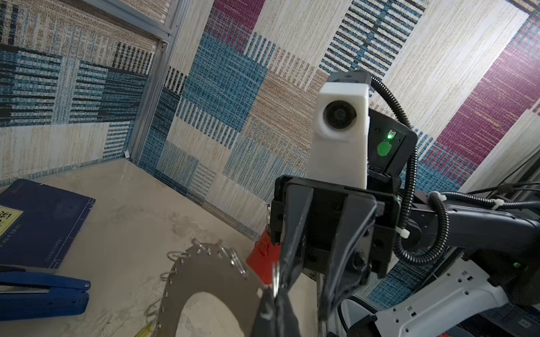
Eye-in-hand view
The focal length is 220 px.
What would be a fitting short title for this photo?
Robot arm at a work table
Depth estimate for the point at x=141, y=16, please. Measure in inches.
21.1 inches
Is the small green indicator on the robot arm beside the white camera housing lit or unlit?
Lit
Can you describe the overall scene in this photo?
A robot arm with a dark gripper and a white camera housing reaches over a pale tabletop. A round metal toothed piece, a red object and some dark blue items are on or near the table. Behind them are panels covered in a patchwork of blue, beige and maroon patterns.
Tell me: the blue book at x=31, y=219 or the blue stapler at x=27, y=294, which is nearer the camera?
the blue stapler
Am I right that the point at x=23, y=244 is closer to the camera than the point at x=302, y=19, or not? (yes/no)
yes
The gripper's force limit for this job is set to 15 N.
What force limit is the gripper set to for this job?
The gripper's force limit is set to 15 N.
